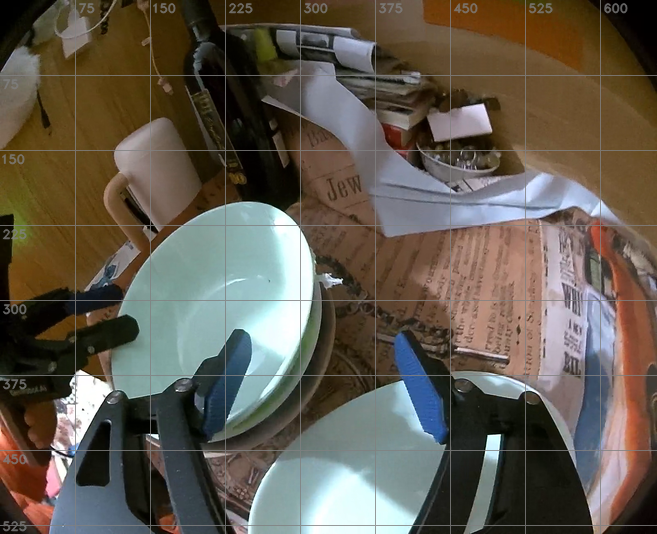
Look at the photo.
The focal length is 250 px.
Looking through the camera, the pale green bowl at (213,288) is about 18cm away.
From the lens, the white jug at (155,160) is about 20cm away.
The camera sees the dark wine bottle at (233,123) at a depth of 20cm.
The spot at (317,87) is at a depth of 21cm.
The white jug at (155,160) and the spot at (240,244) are 15cm apart.
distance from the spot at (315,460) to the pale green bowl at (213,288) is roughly 14cm
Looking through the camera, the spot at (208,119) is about 19cm away.
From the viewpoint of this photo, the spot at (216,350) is 15cm away.
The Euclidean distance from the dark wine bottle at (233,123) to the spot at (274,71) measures 8cm.
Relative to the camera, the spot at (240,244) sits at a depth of 17cm.
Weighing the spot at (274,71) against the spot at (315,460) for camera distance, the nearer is the spot at (315,460).
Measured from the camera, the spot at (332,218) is 24cm away.
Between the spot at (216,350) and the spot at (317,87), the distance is 25cm.
